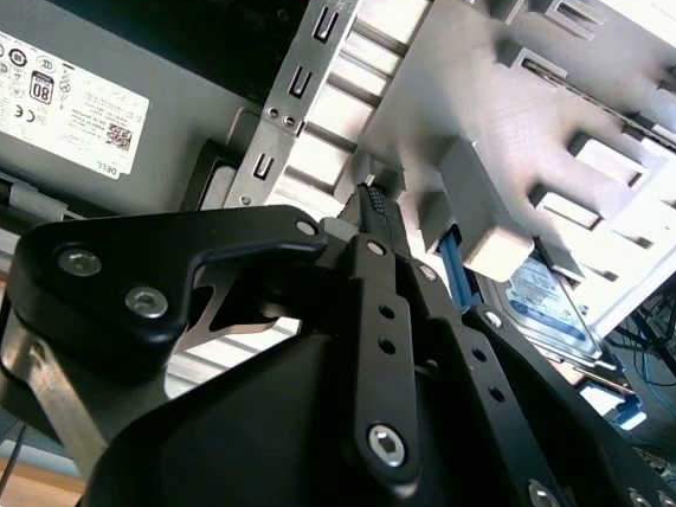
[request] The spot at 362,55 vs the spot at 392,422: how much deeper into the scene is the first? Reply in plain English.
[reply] My estimate is 25.8 centimeters.
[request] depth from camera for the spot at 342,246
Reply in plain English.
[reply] It's 12.7 centimeters away.
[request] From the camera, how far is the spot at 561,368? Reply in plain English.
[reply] 26.8 centimeters.
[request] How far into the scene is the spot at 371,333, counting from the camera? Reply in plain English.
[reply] It's 8.5 centimeters away.
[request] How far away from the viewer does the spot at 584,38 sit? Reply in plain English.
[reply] It's roughly 29.2 centimeters from the lens.
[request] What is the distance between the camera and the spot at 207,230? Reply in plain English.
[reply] Roughly 9.8 centimeters.
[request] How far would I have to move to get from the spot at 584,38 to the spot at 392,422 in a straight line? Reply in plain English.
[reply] Around 31.3 centimeters.
